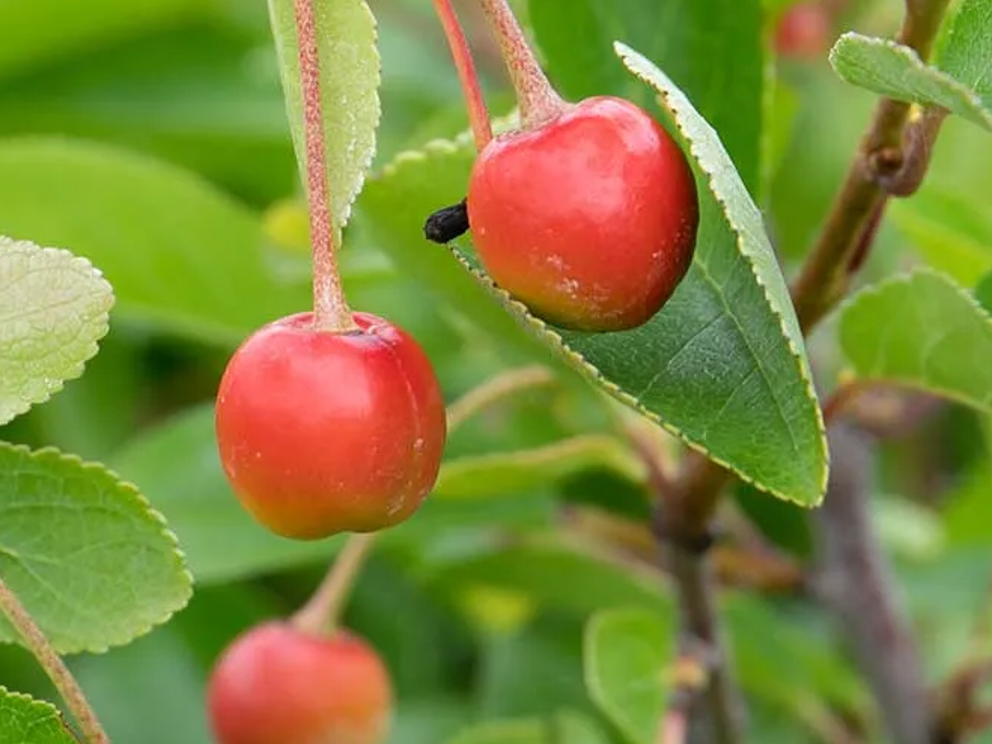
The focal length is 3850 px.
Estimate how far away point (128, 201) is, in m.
0.417
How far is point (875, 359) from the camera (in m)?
0.319
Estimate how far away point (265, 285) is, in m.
0.419
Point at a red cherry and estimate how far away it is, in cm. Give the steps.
Position in the image: (584, 216)
Endpoints: (474, 170), (691, 256)
Size in the image = sqrt((691 - 474)^2 + (256 - 170)^2) = 233 px
Actual size ≈ 1.6 cm
Depth = focal length * actual size / size in the image = 3850 * 1.6 / 233 = 26.4 cm
